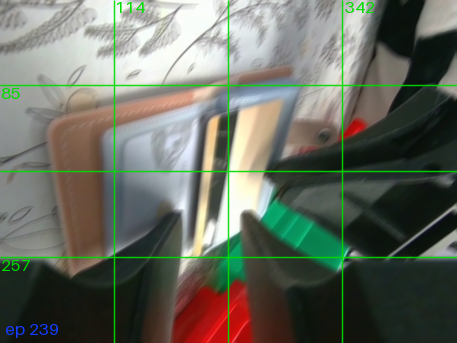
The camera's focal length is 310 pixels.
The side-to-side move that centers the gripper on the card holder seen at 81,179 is 0.043m to the left.
